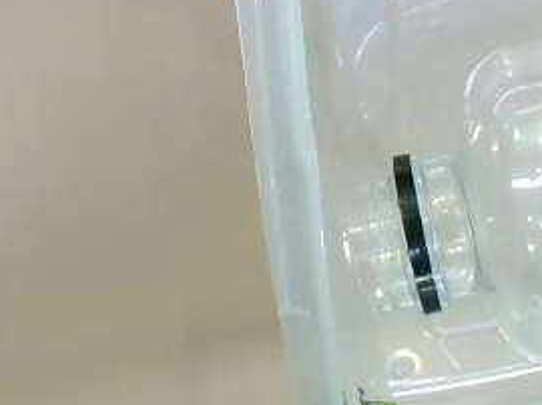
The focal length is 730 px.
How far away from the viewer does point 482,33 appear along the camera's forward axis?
11.00 inches

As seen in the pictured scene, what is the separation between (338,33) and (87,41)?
0.398 ft

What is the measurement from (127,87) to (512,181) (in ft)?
0.578

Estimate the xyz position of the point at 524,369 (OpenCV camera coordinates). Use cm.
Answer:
(11.2, 7.3, 30.1)

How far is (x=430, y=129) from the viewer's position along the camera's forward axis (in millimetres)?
285

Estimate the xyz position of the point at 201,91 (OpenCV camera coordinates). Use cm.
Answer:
(-3.2, -5.2, 33.2)

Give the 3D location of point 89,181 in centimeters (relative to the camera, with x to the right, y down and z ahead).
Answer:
(-8.6, -1.1, 34.0)

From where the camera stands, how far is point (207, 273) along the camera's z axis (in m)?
0.356

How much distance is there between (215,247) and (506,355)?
0.481ft

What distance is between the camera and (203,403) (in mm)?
376

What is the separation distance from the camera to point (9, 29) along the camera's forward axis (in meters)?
0.318

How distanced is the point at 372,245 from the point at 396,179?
28 millimetres

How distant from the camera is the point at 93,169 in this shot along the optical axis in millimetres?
339

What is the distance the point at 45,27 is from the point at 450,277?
0.212 m

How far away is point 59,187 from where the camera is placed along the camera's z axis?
340 millimetres

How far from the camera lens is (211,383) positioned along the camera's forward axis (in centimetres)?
37.3

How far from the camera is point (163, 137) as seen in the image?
0.337 m

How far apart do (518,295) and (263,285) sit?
12.6cm
